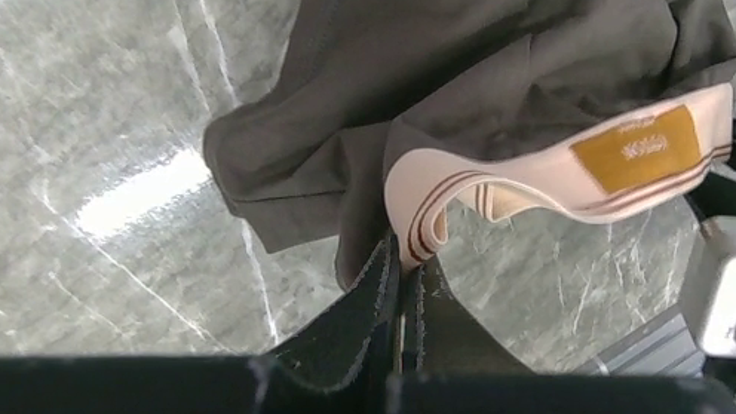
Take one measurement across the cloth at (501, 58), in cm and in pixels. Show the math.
Real size ≈ 24.3 cm
Endpoints: (206, 131), (724, 4)
Size in the image = √((724 − 206)² + (131 − 4)²) = 533 px
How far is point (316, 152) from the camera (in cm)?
24.2
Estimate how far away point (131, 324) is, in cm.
26.0
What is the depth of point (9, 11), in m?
0.201
